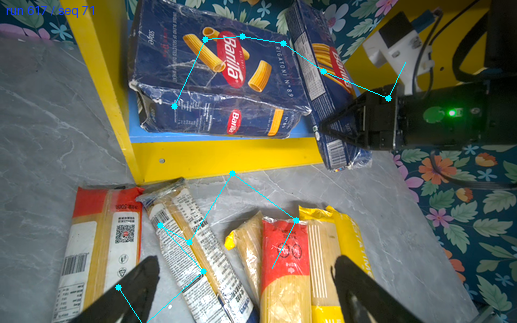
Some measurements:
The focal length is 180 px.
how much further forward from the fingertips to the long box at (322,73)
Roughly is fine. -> 236 millimetres
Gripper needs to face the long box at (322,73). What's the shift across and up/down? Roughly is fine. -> Right 115 millimetres; up 80 millimetres
